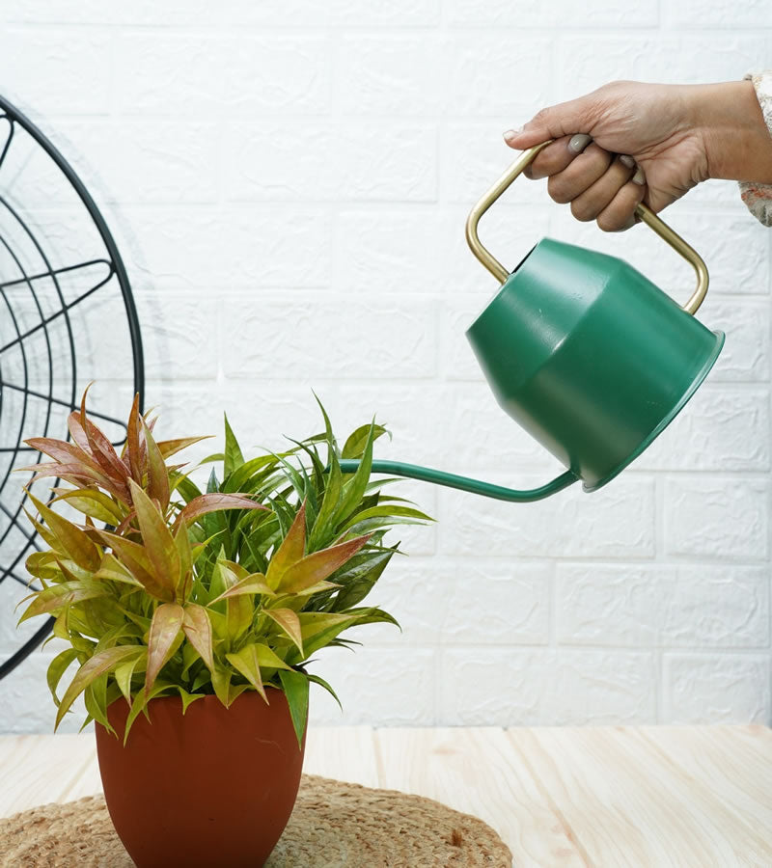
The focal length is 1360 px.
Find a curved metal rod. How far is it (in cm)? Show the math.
Position in the image: (640, 212)
Opposite edges: (474, 206), (703, 262)
Apparent size = sqrt((703 - 474)^2 + (262 - 206)^2) = 236 px
Real size ≈ 15.1 cm
Distance from the camera = focal length * real size / apparent size = 1360 * 15.1 / 236 = 87.0 cm
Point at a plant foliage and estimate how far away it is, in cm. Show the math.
Position in the image: (205, 563)
Opposite edges: (25, 598), (430, 520)
Apparent size = sqrt((430 - 25)^2 + (598 - 520)^2) = 412 px
Real size ≈ 24.4 cm
Distance from the camera = focal length * real size / apparent size = 1360 * 24.4 / 412 = 80.5 cm
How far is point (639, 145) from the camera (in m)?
0.952
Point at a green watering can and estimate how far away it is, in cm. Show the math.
Position in the image: (581, 353)
Opposite edges: (497, 498), (659, 220)
Apparent size = sqrt((659 - 497)^2 + (498 - 220)^2) = 322 px
Real size ≈ 19.3 cm
Distance from the camera = focal length * real size / apparent size = 1360 * 19.3 / 322 = 81.5 cm
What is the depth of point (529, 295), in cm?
81.8
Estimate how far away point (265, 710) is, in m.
0.809
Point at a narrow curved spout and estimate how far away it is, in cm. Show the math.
Position in the image: (464, 480)
Opposite edges: (341, 465), (576, 480)
Apparent size = sqrt((576 - 341)^2 + (480 - 465)^2) = 235 px
Real size ≈ 15.2 cm
Distance from the camera = focal length * real size / apparent size = 1360 * 15.2 / 235 = 88.0 cm
